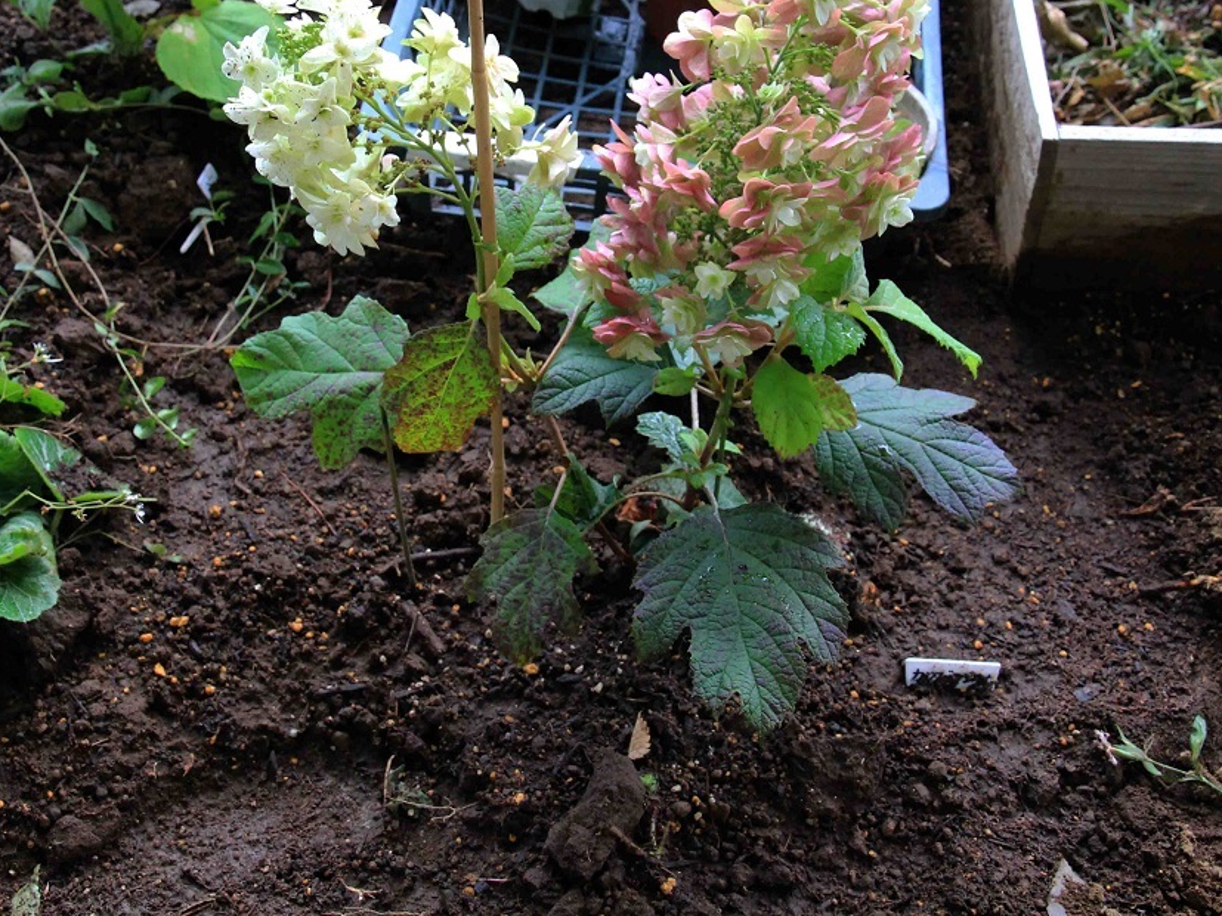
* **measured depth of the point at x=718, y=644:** 74 centimeters
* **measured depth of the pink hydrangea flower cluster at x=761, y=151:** 64 centimeters
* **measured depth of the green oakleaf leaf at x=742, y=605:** 75 centimeters
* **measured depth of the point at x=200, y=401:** 102 centimeters
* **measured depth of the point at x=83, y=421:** 98 centimeters
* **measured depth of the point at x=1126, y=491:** 100 centimeters
